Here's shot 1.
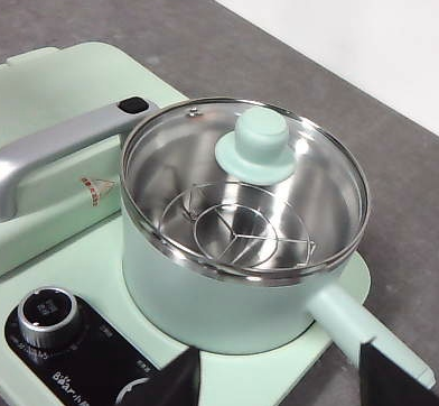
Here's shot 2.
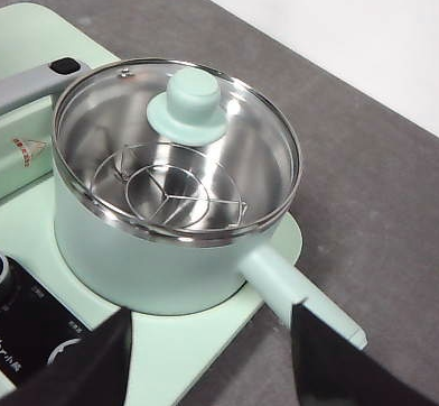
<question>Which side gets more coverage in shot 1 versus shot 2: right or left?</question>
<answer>Left.</answer>
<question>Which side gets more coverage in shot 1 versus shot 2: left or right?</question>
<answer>Left.</answer>
